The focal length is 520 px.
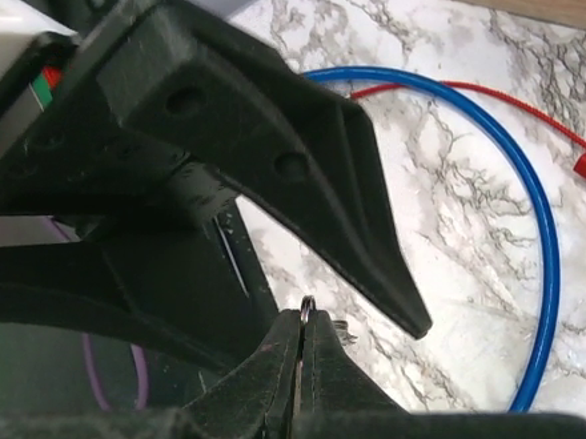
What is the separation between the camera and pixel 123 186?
5.98 inches

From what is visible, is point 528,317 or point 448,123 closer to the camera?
point 528,317

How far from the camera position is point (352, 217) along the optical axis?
0.151 metres

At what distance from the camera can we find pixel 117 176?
145mm

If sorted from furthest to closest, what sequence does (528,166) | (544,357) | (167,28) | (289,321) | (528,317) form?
1. (528,166)
2. (528,317)
3. (544,357)
4. (289,321)
5. (167,28)

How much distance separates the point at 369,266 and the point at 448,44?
1.401 ft

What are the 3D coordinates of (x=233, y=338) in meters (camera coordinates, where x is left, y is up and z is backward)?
(0.021, -0.042, -0.182)

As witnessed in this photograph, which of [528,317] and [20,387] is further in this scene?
[20,387]

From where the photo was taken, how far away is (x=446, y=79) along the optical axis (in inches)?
19.52

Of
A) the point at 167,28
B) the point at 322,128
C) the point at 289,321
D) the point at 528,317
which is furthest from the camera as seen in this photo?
the point at 528,317

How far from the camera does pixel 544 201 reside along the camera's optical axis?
16.04 inches

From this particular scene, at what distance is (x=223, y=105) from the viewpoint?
10.9 centimetres

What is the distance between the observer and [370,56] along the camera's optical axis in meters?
0.541

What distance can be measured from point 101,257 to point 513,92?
0.414 metres

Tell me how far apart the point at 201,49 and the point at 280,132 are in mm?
28

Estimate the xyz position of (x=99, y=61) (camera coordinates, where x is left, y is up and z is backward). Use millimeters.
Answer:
(37, 30, -105)

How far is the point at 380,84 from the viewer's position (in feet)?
1.713

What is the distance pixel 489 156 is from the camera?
17.65 inches

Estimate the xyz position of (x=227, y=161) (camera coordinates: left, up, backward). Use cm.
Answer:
(1.5, 1.3, -12.2)

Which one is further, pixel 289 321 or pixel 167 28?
pixel 289 321

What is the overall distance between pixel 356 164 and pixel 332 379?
0.097m

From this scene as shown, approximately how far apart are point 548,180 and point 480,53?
0.485 ft

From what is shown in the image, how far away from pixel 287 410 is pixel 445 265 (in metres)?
0.369
